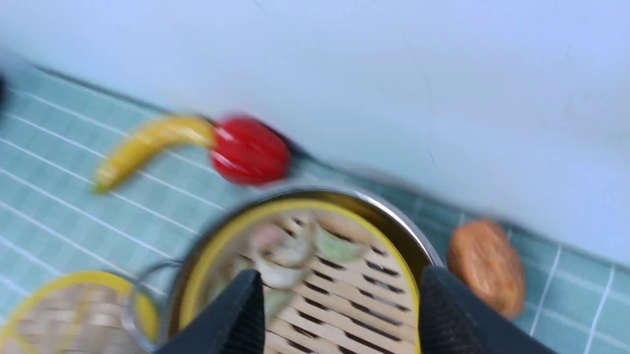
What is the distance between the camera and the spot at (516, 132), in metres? Looks like 0.318 metres.
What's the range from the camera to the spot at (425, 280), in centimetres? The camera is 11.0 centimetres from the spot at (425, 280).
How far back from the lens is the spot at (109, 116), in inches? The camera is 25.6 inches from the spot at (109, 116).
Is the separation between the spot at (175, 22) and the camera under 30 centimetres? No
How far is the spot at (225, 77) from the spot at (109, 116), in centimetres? Estimated: 31.2 centimetres.
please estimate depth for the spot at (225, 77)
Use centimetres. That's 42.5 centimetres.
